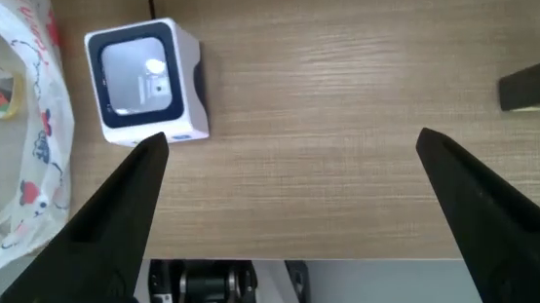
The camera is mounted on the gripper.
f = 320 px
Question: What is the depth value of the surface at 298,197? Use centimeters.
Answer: 33.3

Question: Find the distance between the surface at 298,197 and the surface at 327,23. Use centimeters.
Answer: 18.5

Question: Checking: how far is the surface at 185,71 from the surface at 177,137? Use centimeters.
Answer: 6.9

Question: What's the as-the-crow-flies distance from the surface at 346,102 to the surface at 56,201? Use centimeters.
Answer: 34.7

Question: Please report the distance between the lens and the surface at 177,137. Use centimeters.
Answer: 32.9

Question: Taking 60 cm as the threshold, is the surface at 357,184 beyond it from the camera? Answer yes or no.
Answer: No.

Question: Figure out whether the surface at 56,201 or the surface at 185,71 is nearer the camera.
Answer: surface at 185,71

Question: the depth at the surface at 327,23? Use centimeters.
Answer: 33.9

